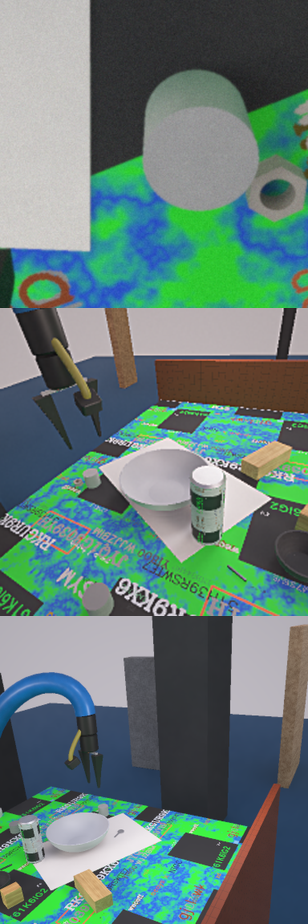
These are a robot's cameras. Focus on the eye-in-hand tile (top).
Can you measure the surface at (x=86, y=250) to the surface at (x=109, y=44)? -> 3.2 inches
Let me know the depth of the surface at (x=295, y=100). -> 9.0 inches
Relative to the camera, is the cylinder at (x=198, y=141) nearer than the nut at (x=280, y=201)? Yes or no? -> Yes
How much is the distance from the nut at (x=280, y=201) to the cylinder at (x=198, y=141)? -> 2.3 inches
